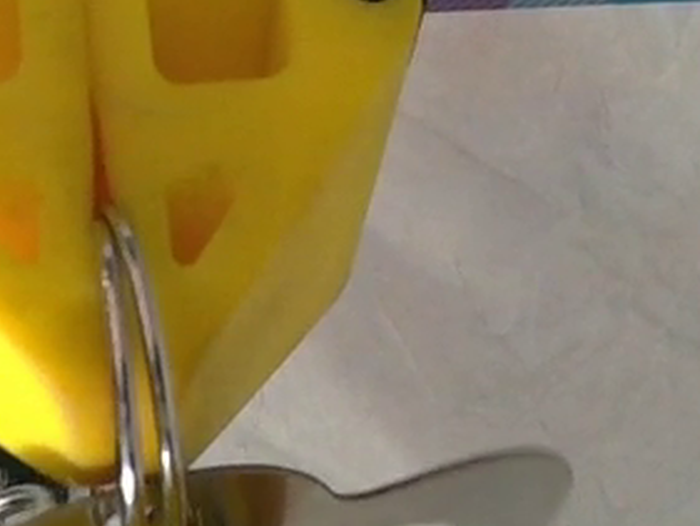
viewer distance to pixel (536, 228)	0.61 m.
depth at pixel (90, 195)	0.06 m.
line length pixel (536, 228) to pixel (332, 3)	0.55 m.
